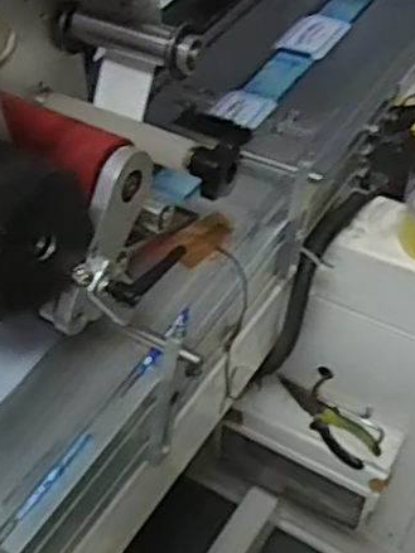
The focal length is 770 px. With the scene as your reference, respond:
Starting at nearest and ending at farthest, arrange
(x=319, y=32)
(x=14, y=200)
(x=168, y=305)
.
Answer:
(x=14, y=200)
(x=168, y=305)
(x=319, y=32)

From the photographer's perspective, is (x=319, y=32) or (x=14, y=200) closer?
(x=14, y=200)

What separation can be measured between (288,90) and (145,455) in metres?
0.47

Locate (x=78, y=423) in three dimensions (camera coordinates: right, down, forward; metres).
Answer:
(-0.103, 0.119, 0.601)

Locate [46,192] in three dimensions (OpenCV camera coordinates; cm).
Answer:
(-9.6, -5.0, 45.0)

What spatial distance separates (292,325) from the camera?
85.2 cm

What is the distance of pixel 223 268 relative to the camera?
70.5 cm

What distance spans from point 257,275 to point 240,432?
1.207ft

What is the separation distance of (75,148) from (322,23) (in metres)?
0.56

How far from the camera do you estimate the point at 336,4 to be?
1.04m

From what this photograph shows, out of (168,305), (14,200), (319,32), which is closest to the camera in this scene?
(14,200)

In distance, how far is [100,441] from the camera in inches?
22.82

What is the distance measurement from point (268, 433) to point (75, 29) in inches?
24.02

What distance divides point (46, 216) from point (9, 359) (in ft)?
0.69

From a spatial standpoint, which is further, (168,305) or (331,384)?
(331,384)

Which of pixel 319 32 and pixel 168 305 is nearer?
pixel 168 305

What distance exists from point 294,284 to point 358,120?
0.636ft

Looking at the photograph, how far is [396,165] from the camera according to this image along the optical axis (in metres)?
0.91

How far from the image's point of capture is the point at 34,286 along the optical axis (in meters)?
0.47

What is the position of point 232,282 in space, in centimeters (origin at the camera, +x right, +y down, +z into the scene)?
(2.1, 0.6, 70.1)

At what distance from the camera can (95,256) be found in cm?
52.8

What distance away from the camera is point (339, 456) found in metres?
0.99

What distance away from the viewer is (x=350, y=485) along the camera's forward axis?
99.8 centimetres
